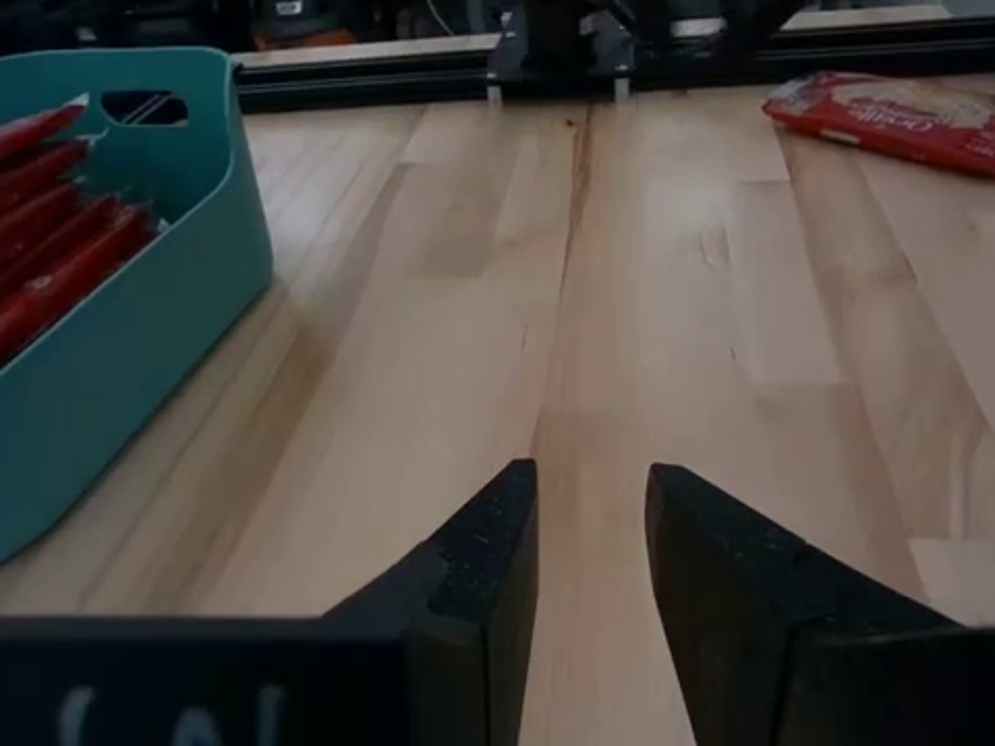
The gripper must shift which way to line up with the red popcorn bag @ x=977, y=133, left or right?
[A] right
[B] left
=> [A]
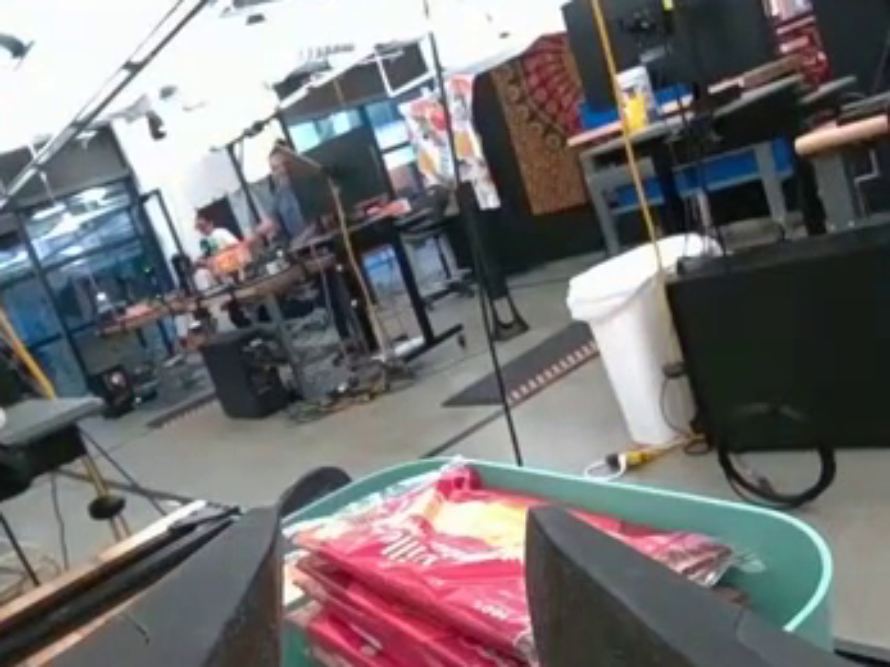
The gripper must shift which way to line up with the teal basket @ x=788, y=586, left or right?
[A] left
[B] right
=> [B]
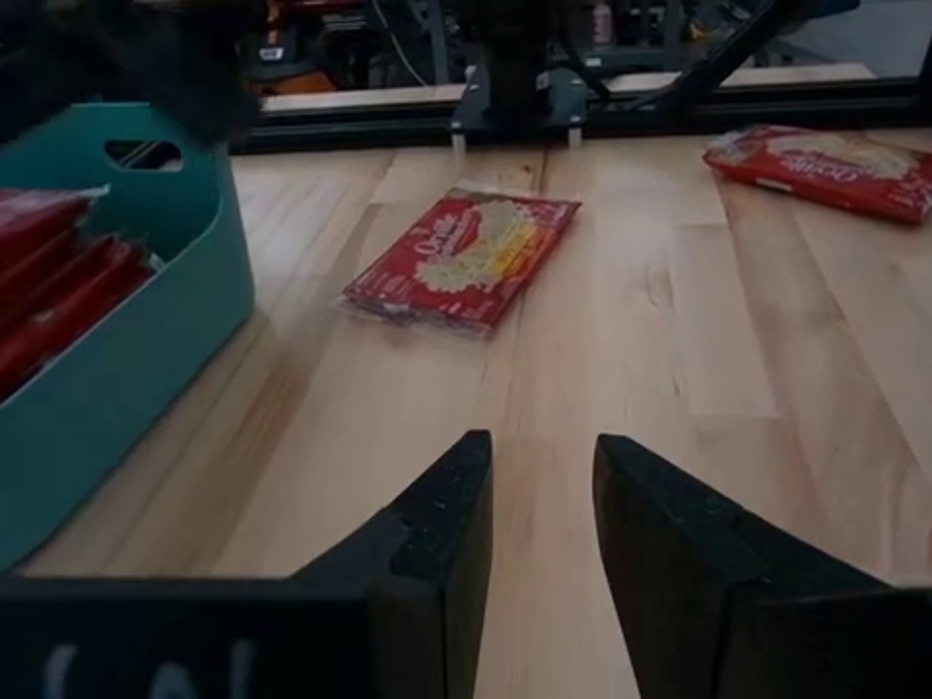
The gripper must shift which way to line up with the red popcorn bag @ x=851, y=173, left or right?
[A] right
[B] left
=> [A]
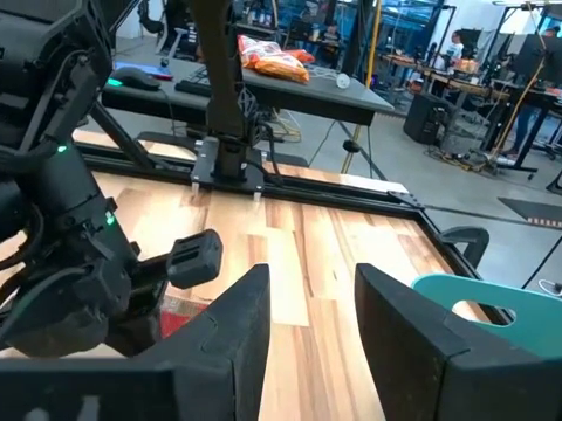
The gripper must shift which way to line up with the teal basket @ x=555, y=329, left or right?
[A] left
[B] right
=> [B]
